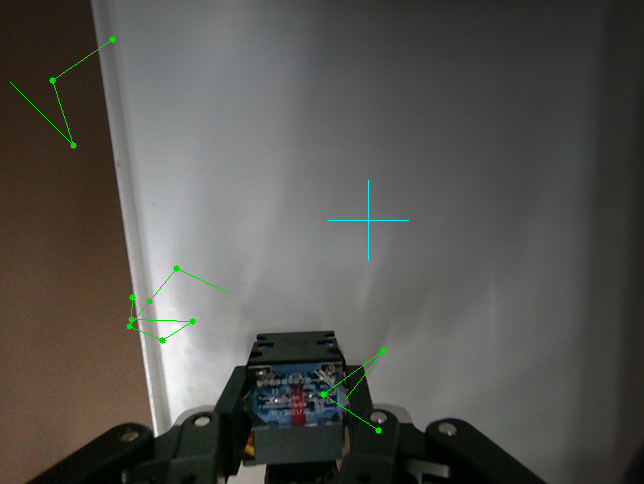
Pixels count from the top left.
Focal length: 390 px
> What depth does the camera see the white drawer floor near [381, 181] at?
It's 16.1 cm away.
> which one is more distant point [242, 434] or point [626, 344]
Point [626, 344] is further.
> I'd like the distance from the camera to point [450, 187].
Close to 16.4 cm.
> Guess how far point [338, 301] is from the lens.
Somewhere near 17.1 cm.
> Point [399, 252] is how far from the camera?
16.9 cm.
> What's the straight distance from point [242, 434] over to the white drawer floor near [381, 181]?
Approximately 10.9 cm.
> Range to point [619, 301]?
18.3 cm from the camera.
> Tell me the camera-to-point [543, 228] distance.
17.2 cm, roughly.
